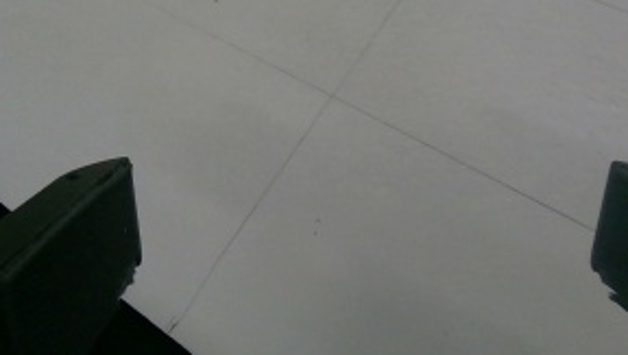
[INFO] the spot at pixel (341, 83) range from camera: 196 millimeters
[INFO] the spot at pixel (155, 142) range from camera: 198 millimeters
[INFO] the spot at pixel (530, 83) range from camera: 186 millimeters
